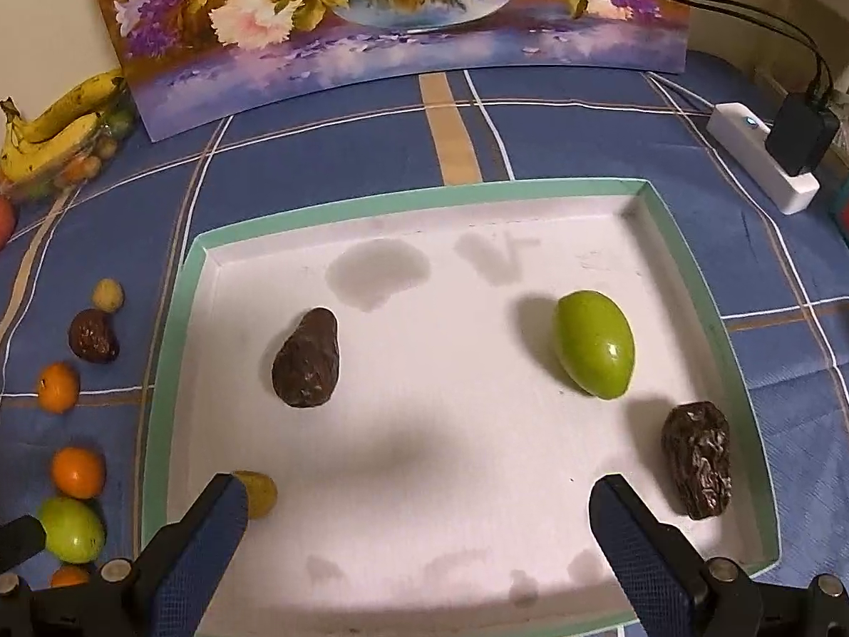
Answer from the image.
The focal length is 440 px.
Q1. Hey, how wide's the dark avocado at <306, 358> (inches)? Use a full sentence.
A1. The dark avocado at <306, 358> measures 1.2 in across.

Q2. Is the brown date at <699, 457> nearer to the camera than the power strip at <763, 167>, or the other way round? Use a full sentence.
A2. Of the power strip at <763, 167> and the brown date at <699, 457>, the one in front from the camera's view is the brown date.

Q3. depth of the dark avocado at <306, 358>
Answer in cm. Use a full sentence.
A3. The z-distance from the camera to the dark avocado at <306, 358> is 19.5 cm.

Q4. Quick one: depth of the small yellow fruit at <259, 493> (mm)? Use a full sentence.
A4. The estimated depth of the small yellow fruit at <259, 493> from the camera is 182 mm.

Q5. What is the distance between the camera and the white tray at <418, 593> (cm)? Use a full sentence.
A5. The white tray at <418, 593> appears at a camera distance of 17.3 cm.

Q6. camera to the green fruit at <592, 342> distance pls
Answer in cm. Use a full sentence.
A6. The green fruit at <592, 342> sits 18.2 cm from the camera.

